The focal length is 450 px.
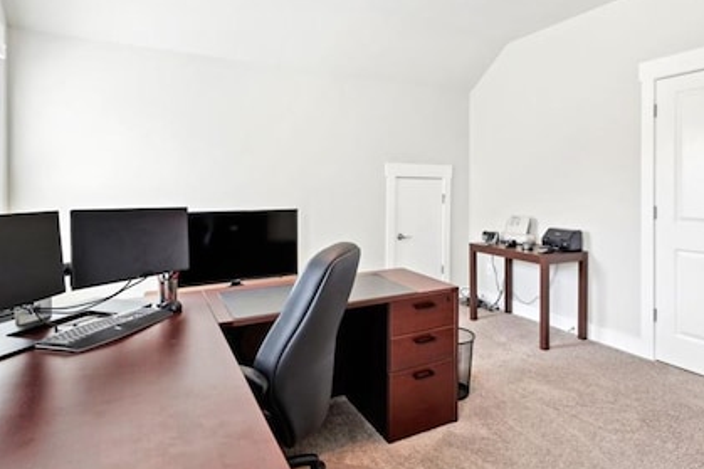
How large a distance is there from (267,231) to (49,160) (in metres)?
1.79

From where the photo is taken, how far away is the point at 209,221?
2.51 m

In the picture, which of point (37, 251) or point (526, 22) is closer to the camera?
point (37, 251)

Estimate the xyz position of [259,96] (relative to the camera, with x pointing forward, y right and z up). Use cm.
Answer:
(388, -77, 120)

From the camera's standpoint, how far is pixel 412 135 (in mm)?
4547

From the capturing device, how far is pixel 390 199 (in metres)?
4.47

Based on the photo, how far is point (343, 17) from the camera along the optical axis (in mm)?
3482

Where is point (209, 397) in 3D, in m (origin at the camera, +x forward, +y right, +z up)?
(1.18, -0.33, -0.38)

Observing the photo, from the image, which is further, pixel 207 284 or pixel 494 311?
pixel 494 311

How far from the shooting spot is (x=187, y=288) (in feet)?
8.29

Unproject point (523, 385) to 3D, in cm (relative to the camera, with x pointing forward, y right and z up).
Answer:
(281, 107, -93)

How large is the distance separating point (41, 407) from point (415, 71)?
3.96 metres

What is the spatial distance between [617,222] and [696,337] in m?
0.92

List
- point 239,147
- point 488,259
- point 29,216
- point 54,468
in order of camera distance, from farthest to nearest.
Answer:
point 488,259 → point 239,147 → point 29,216 → point 54,468

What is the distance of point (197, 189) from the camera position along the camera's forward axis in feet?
12.3

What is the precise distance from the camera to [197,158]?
12.2 ft

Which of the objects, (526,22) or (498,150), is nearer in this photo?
(526,22)

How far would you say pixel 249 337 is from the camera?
2487 millimetres

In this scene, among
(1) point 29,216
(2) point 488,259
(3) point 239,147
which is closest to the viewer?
(1) point 29,216

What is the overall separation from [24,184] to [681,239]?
4452 mm

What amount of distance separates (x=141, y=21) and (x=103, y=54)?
0.40 m

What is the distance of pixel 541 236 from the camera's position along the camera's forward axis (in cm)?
393

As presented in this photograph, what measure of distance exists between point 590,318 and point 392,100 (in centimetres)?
268
